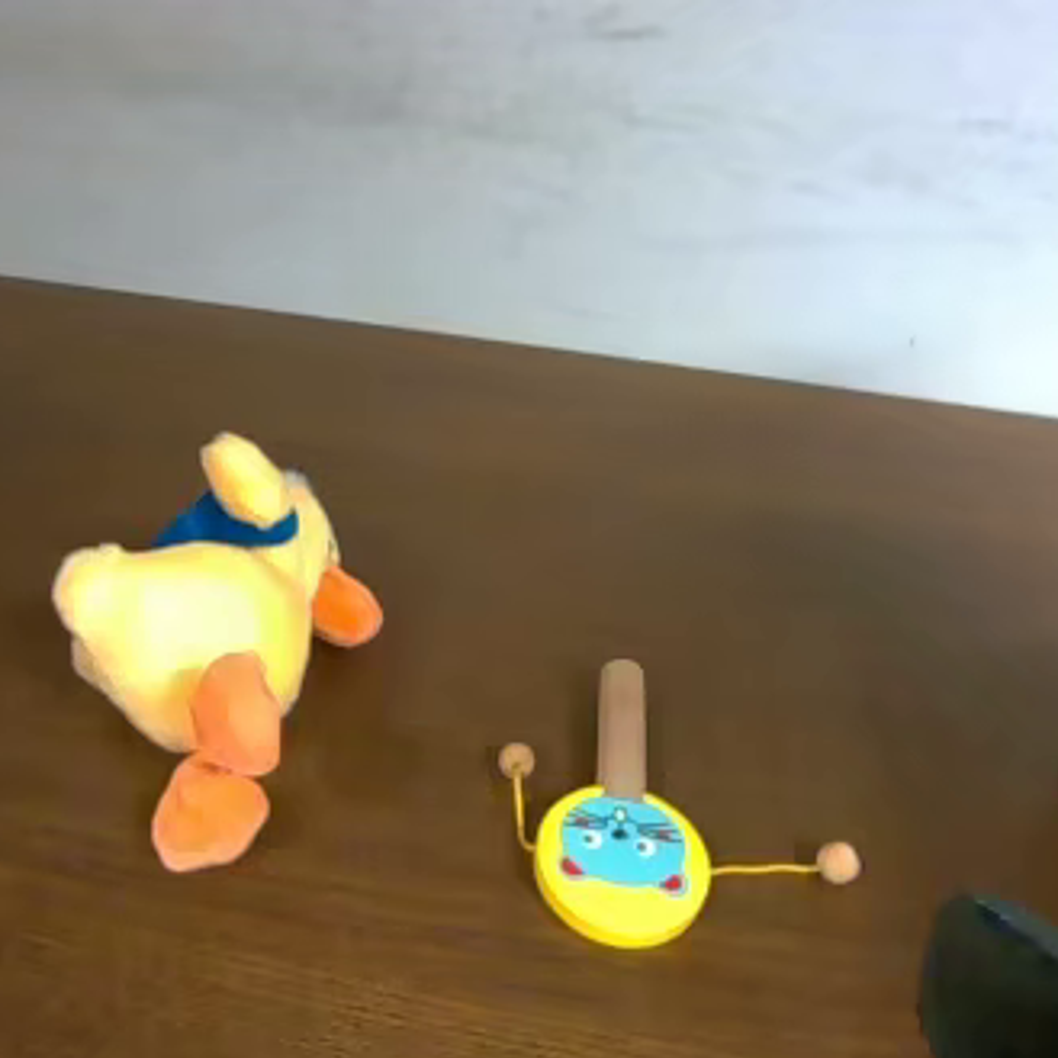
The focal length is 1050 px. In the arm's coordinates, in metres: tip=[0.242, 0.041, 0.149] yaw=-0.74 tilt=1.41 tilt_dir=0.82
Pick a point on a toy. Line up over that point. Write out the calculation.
Toy: at (194, 612)
Going straight down, the gripper lands: below the image
Gap right in the image ≈ -0.062 m
Gap up in the image ≈ 0.185 m
Image right, in the arm's axes = (cos(yaw), sin(yaw)) = (cos(-0.74), sin(-0.74)) = (0.738, -0.674)
Image up, in the arm's axes = (-sin(yaw), cos(yaw)) = (0.674, 0.738)
Move = gap right * image right + gap up * image up = -0.062 * (0.738, -0.674) + 0.185 * (0.674, 0.738) = (0.079, 0.178) m
New position = tip + move = (0.242, 0.041) + (0.079, 0.178) = (0.321, 0.219) m
Distance to move = sqrt(0.079^2 + 0.178^2) = 0.195 m
Lined up to begin with (within 0.02 m)? 0.195 >= 0.02, so no
